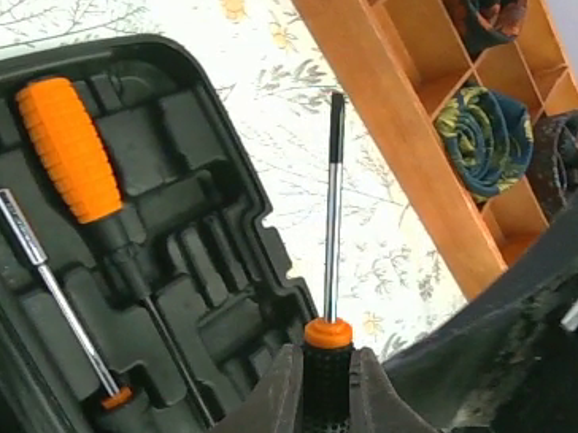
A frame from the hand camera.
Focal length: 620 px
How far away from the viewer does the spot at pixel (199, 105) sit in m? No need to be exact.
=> ~0.33 m
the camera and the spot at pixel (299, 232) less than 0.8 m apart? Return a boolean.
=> True
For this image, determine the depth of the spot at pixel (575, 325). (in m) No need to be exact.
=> ~0.21 m
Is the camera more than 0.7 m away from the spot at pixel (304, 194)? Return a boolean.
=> False
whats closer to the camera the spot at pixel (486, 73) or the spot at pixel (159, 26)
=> The spot at pixel (159, 26)
